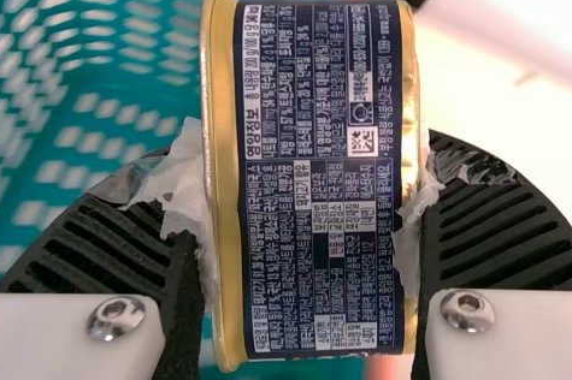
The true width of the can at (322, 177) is 4.6 cm.
